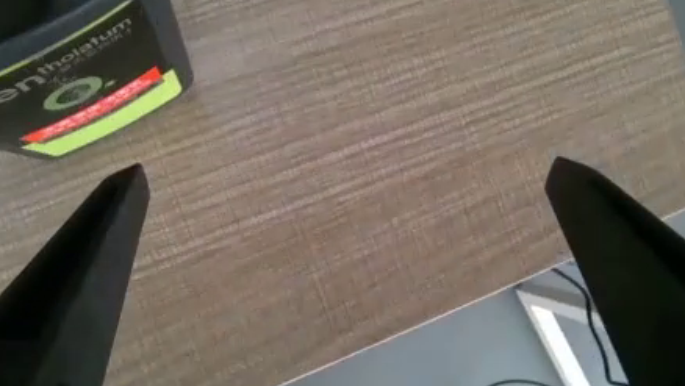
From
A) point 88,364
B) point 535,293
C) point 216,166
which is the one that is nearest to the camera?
point 88,364

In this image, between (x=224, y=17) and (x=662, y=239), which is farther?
(x=224, y=17)

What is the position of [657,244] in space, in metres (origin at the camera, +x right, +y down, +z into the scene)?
(0.056, 0.009, 0.094)

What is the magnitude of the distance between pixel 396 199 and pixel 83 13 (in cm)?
14.1

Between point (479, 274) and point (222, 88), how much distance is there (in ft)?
0.426

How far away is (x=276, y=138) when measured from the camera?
7.89 inches

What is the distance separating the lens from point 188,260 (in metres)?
0.191

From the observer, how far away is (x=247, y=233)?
19.7 cm

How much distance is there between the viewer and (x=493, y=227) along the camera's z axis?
0.219 meters

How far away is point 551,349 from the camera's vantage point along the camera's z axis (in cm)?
114.2

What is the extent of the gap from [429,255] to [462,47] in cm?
8.9

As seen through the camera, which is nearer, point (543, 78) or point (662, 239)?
point (662, 239)

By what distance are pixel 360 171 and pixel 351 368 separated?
0.915m

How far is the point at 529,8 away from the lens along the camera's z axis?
0.227 m

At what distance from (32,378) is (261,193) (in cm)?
13.5

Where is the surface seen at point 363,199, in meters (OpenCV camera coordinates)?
(0.008, 0.003, 0.207)

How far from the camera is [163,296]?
0.619 ft

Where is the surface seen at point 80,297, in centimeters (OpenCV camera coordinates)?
(-4.4, 1.8, 8.2)

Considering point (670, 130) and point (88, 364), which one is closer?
point (88, 364)

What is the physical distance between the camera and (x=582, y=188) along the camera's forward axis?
4.50 inches

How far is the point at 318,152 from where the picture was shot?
8.03 inches

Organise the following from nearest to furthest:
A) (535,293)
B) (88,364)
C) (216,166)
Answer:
(88,364), (216,166), (535,293)

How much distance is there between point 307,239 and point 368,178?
3.5cm
